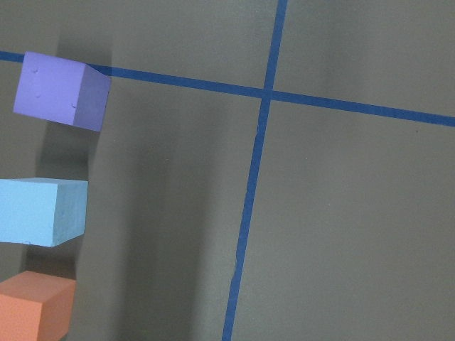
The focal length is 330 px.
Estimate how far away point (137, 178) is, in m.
0.368
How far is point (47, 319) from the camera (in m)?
0.324
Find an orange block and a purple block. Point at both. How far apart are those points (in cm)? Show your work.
Orange block: at (37, 300), depth ≈ 31.5 cm
Purple block: at (60, 90), depth ≈ 31.0 cm
Offset across the image ≈ 20.3 cm
Depth offset = 31.5 - 31.0 = 0.5 cm
Straight-line distance = √(offset across the image² + depth offset²) = √(20.3² + 0.5²) = 20.3 cm
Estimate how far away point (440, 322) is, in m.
0.353
